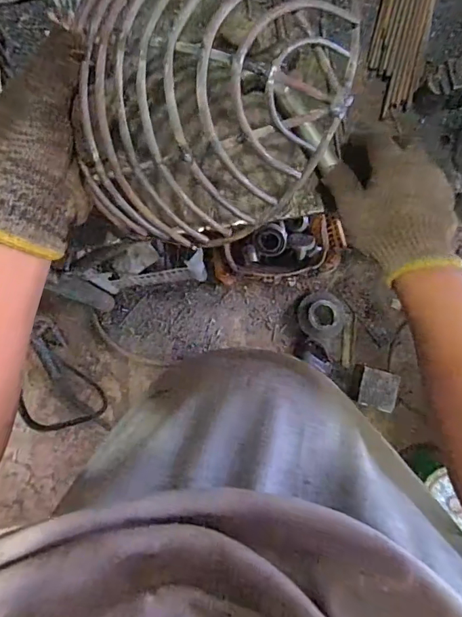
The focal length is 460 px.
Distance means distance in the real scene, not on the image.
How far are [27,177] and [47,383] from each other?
3.778 ft

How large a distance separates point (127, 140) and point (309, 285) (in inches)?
43.51

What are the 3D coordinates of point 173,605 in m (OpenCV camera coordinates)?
(-0.024, 0.120, 0.207)

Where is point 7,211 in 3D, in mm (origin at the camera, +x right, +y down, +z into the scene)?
(-143, -62, 287)

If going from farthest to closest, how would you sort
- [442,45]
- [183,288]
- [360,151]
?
[183,288] → [442,45] → [360,151]

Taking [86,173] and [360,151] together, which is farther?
[360,151]

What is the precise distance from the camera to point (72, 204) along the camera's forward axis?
0.323 metres

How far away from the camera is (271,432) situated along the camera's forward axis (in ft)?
1.041

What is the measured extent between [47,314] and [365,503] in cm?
117.4

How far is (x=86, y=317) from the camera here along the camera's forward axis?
1.324 m

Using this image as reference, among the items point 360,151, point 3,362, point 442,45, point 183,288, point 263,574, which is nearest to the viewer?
point 263,574

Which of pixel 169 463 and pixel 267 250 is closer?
pixel 169 463

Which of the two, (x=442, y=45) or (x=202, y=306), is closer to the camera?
(x=442, y=45)

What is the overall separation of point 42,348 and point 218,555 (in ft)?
4.002

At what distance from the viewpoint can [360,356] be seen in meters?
1.310

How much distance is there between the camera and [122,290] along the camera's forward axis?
1.332 meters

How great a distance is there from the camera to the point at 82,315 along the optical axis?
1322mm

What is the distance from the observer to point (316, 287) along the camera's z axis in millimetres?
1341

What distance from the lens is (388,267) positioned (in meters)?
0.386

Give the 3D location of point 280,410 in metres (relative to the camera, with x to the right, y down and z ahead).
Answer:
(0.035, 0.070, 0.337)

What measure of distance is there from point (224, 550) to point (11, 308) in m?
0.212

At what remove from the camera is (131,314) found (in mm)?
1350

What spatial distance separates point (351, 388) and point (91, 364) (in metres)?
0.730
